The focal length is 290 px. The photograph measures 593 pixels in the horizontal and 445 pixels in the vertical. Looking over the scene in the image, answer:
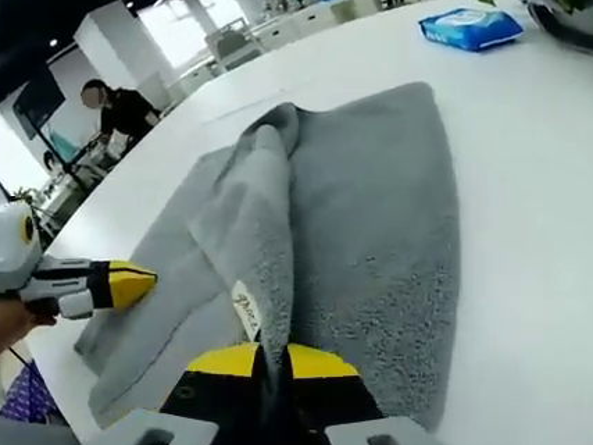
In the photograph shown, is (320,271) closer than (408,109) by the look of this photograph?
Yes

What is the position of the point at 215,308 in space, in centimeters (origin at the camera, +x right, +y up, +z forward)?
(-5.5, -6.0, 19.3)

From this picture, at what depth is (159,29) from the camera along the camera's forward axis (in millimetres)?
4036

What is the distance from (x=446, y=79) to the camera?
0.925ft

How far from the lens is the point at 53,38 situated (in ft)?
7.438

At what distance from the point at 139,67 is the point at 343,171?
398.3cm

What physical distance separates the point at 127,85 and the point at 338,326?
161.03 inches

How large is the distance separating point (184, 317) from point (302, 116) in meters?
0.263

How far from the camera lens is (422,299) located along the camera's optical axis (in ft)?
0.455

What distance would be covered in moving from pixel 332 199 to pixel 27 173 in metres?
4.071

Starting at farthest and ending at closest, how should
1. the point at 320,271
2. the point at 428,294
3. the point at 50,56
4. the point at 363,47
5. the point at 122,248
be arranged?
the point at 50,56, the point at 363,47, the point at 122,248, the point at 320,271, the point at 428,294

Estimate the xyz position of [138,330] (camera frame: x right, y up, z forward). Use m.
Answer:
(-0.132, -0.095, 0.212)

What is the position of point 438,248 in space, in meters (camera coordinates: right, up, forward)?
(0.082, -0.015, 0.155)

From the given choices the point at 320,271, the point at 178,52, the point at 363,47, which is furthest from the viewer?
the point at 178,52

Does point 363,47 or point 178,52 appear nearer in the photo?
point 363,47

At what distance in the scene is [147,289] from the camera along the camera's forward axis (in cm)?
24.2

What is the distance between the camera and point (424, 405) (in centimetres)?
10.1

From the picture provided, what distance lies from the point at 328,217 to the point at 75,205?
7.272 feet

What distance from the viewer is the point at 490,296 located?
0.394 feet

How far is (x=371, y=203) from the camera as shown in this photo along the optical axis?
0.204 meters

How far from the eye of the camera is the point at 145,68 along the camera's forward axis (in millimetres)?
3104

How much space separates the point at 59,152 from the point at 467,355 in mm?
2050
